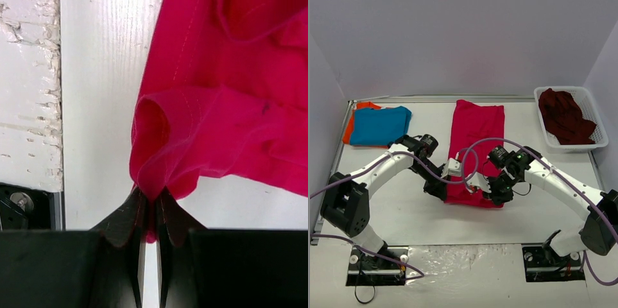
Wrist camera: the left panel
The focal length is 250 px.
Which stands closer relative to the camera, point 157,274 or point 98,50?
point 98,50

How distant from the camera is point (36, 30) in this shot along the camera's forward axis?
8.82 inches

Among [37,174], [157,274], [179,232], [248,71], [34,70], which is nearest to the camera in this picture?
[179,232]

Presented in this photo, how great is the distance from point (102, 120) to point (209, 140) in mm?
108

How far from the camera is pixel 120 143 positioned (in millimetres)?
259

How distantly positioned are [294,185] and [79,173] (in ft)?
0.724

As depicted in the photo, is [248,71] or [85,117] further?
[85,117]

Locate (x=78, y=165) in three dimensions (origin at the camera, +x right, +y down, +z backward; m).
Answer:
(-0.083, 0.013, -0.276)

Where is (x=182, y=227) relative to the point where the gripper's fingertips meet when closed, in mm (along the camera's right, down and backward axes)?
(11, 3, 68)

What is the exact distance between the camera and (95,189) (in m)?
0.285

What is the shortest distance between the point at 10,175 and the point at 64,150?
3.21 inches

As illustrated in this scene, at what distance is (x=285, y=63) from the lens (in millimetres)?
201

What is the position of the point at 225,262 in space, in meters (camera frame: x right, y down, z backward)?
(0.009, 0.014, -0.032)

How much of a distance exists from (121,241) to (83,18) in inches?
8.37

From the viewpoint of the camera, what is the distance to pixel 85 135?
260 mm

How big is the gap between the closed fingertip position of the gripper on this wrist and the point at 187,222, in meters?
0.065

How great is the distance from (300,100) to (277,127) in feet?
0.095

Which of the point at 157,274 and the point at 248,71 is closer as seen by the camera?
the point at 248,71

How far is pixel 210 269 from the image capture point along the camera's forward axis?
0.036m

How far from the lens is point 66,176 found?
283 millimetres

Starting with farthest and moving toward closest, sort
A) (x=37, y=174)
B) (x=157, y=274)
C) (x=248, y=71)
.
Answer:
(x=157, y=274), (x=37, y=174), (x=248, y=71)

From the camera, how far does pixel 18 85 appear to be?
24.7 cm

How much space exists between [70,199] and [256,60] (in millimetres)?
241

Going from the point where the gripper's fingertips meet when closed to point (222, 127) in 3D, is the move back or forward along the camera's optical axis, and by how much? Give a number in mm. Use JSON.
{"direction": "forward", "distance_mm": 59}

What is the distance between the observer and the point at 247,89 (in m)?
0.211

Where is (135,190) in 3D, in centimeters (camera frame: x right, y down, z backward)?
(-0.9, 1.8, -12.6)

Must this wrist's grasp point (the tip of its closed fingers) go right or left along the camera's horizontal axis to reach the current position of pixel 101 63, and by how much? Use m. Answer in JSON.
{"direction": "left", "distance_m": 0.046}
